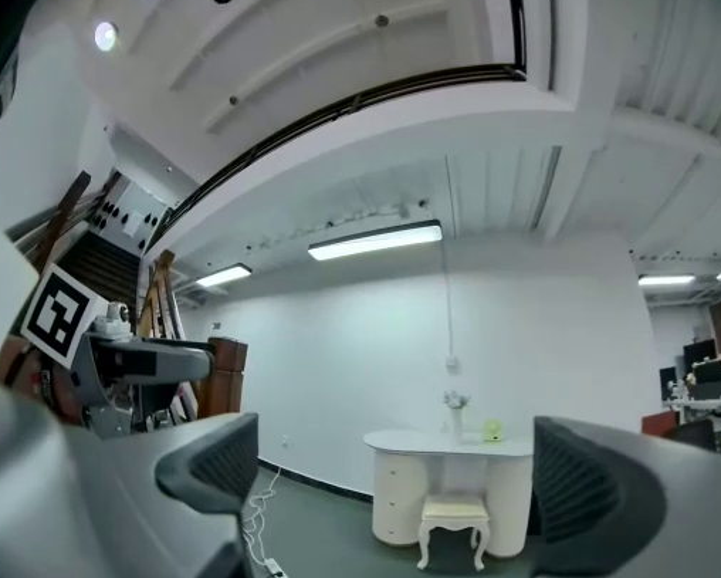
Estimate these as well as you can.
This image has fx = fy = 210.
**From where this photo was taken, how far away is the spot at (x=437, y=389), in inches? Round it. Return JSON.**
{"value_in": 61}

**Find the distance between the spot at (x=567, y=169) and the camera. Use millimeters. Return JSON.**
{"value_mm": 970}

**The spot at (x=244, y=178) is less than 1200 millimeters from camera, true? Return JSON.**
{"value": false}

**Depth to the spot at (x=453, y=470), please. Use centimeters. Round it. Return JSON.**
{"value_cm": 123}

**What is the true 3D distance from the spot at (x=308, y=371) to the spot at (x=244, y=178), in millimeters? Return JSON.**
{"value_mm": 1880}

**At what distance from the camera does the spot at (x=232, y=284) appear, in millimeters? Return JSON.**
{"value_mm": 3517}

